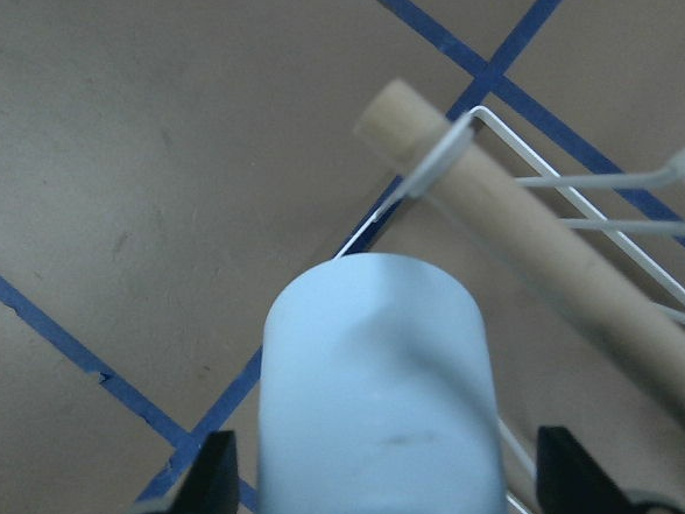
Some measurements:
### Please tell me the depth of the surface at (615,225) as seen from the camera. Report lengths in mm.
about 262 mm

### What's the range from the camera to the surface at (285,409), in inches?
about 5.6 in

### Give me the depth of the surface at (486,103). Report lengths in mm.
about 264 mm

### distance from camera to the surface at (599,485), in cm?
about 11.5 cm

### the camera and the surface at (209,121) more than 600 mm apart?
no

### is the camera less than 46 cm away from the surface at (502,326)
yes

